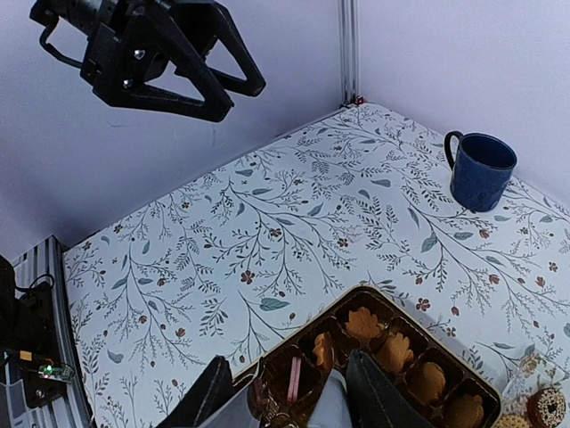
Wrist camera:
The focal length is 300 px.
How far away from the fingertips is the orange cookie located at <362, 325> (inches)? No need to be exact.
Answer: 8 inches.
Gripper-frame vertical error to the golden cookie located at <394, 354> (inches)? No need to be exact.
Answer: 5 inches down.
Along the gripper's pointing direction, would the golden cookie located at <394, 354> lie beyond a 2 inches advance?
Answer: Yes.
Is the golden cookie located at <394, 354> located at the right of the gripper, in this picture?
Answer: Yes.
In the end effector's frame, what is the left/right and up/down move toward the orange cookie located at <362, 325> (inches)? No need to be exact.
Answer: 3 inches right, then 5 inches down.
